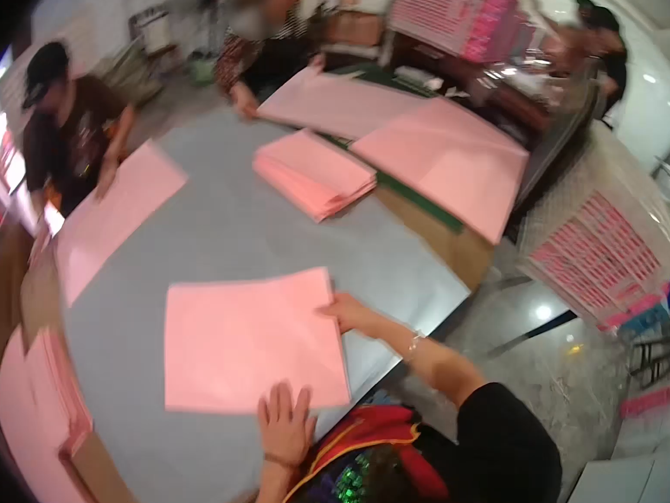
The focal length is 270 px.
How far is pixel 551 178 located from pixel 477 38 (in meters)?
0.70

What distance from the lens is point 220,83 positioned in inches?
31.61

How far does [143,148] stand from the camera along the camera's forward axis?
695mm

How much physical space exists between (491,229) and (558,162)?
1.230ft

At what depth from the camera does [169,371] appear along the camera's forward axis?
1.323 ft

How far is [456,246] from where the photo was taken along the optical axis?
1.977 feet

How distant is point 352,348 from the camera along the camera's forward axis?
46.3cm

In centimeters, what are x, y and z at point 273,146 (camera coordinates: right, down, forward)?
(-17.1, -28.0, 66.8)

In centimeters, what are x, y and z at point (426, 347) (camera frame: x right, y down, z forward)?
(14.2, 15.2, 38.2)

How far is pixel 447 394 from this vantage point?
0.35 m

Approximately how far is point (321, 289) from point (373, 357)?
160mm

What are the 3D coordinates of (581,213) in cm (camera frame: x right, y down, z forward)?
(59.6, -9.7, 43.4)

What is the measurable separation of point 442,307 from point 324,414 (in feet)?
1.08

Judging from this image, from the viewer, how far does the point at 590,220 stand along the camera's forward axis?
0.42m

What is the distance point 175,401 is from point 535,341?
1531 millimetres

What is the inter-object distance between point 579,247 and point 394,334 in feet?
1.89

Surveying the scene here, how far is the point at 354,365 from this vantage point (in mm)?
452

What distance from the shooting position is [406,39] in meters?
1.07
